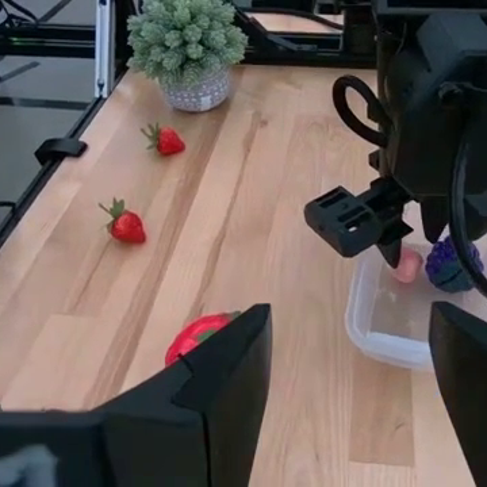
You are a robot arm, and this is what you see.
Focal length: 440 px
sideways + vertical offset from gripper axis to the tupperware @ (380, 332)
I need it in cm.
It's 5.3 centimeters to the right and 14.9 centimeters down.

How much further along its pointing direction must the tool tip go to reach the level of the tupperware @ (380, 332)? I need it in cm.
It's 23.8 centimeters.

